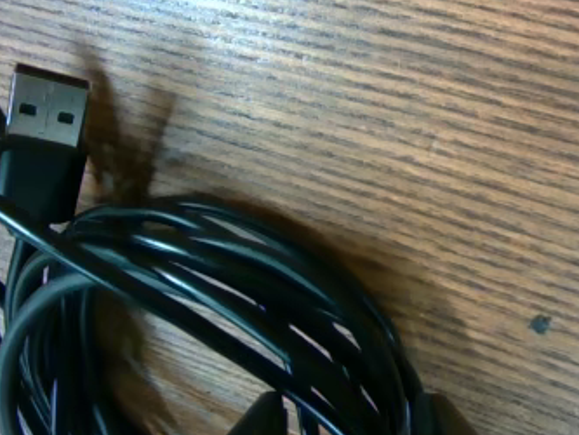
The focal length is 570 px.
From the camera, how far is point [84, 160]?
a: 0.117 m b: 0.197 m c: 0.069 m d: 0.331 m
a
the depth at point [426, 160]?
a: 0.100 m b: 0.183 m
a
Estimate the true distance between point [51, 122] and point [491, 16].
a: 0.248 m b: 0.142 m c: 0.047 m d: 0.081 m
d
